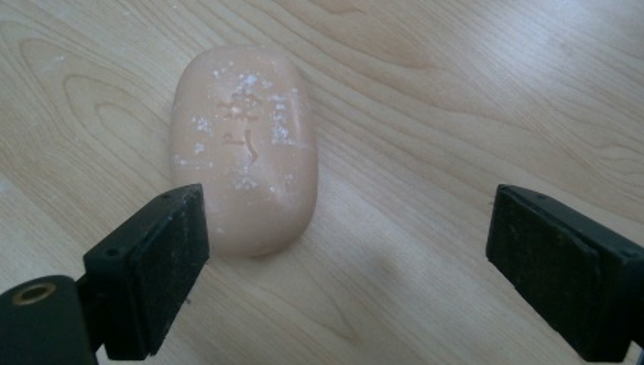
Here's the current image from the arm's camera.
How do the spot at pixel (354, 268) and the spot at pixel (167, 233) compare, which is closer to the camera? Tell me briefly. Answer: the spot at pixel (167, 233)
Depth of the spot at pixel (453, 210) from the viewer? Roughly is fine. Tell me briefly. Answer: It's roughly 15 centimetres from the lens.
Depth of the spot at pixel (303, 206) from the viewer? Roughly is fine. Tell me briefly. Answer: Somewhere near 12 centimetres.
